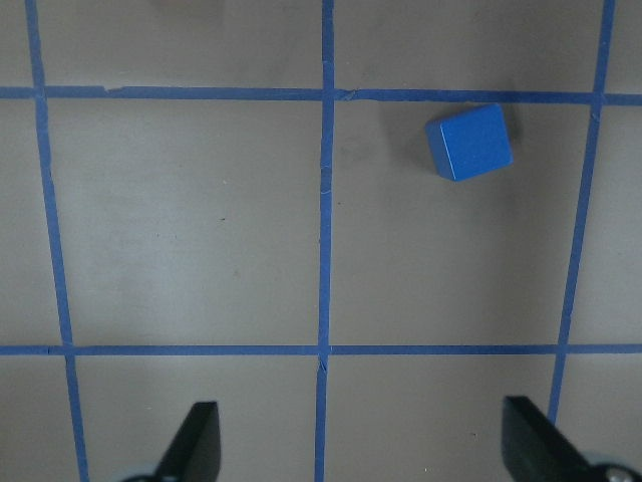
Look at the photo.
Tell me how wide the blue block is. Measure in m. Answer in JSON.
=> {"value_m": 0.063}
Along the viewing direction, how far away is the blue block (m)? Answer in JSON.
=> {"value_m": 0.365}
